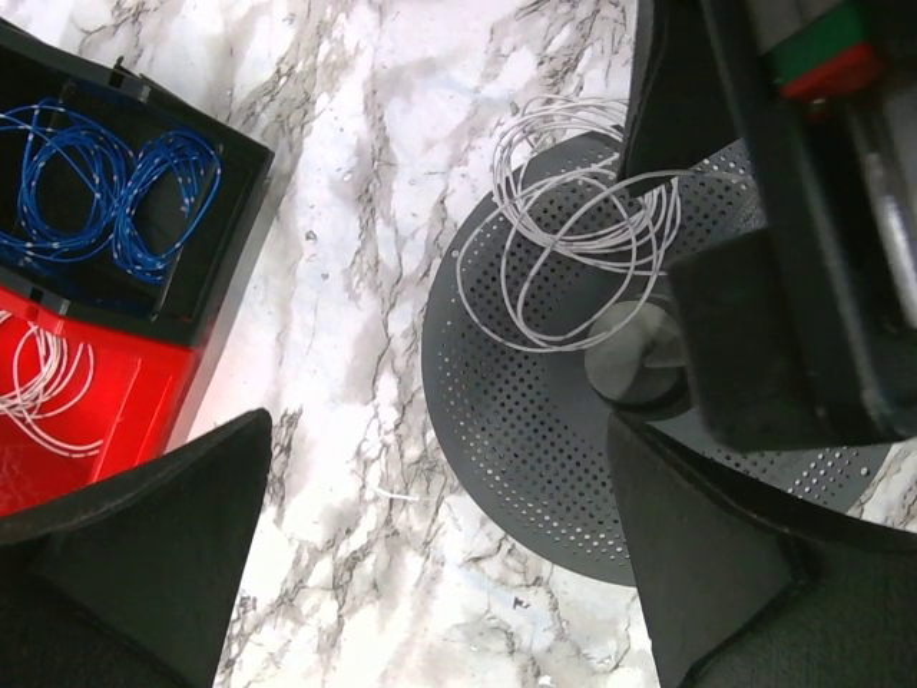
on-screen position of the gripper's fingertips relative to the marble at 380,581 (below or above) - above
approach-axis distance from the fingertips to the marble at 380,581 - 27 millimeters
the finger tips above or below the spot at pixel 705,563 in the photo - above
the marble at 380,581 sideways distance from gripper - left by 42 millimeters
